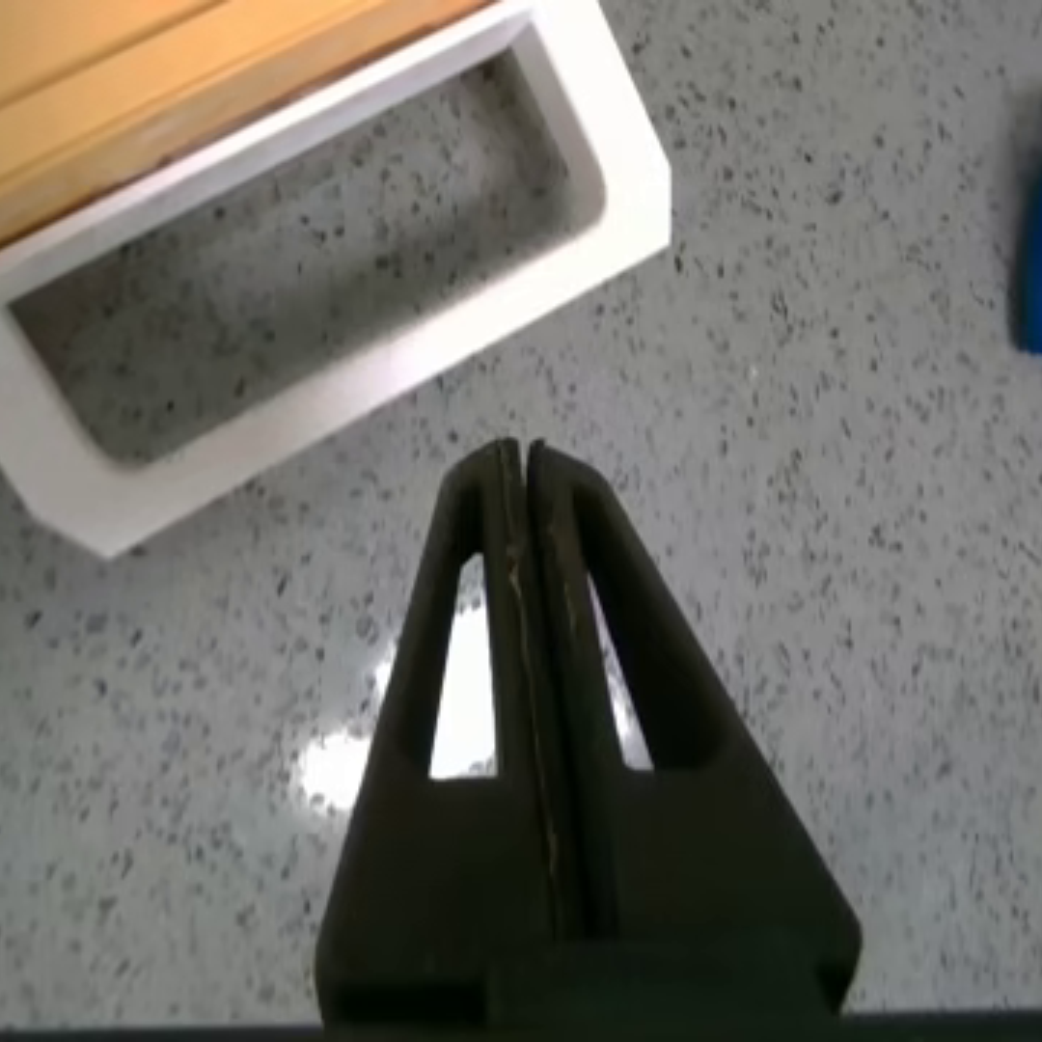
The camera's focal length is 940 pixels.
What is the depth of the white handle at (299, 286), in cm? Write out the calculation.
Real size: about 5.5 cm
Edge pixels: (224, 139), (363, 412)
Size in pixels = sqrt((363 - 224)^2 + (412 - 139)^2) = 306 px
Depth = focal length * real size / size in pixels = 940 * 5.5 / 306 = 16.9 cm
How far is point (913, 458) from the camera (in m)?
0.266
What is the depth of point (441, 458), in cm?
23.3
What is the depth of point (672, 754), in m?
0.086
